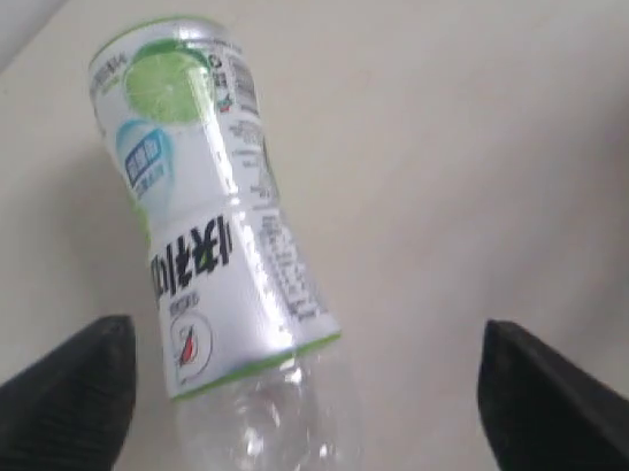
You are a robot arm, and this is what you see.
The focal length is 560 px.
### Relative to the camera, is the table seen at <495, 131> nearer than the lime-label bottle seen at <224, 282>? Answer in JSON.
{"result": false}

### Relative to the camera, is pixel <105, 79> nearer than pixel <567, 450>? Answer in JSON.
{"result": false}

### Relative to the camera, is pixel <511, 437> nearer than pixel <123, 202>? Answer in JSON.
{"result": true}

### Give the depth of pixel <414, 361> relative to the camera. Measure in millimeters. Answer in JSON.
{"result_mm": 254}

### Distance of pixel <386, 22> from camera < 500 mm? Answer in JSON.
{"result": true}

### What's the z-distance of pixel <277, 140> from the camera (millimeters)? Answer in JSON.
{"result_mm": 280}

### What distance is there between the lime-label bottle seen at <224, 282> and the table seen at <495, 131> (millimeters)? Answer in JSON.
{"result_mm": 148}

